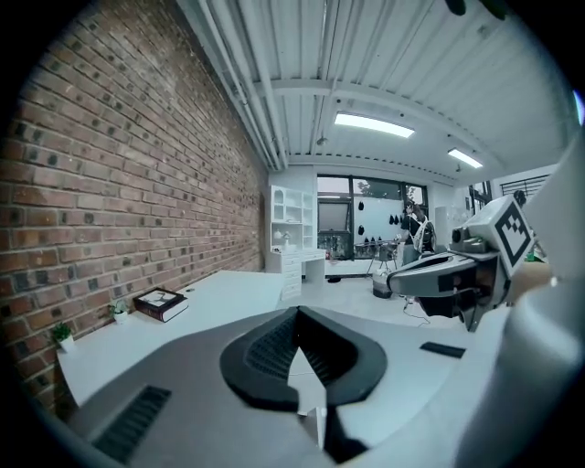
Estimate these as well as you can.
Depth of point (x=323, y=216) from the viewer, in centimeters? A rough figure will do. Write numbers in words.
Three hundred thirty-two centimetres

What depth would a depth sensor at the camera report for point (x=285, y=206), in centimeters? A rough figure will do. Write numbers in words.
Two hundred forty-four centimetres

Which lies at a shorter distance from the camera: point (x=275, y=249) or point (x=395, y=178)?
Point (x=275, y=249)

